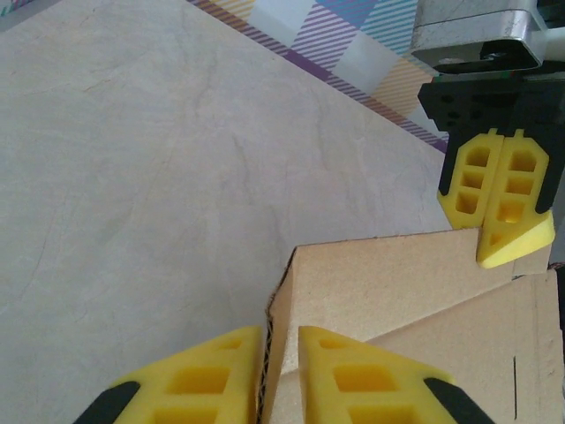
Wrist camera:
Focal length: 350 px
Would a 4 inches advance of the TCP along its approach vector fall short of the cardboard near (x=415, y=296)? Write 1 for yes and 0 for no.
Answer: 0
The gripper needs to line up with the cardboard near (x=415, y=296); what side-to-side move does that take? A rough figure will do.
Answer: right: 2 inches
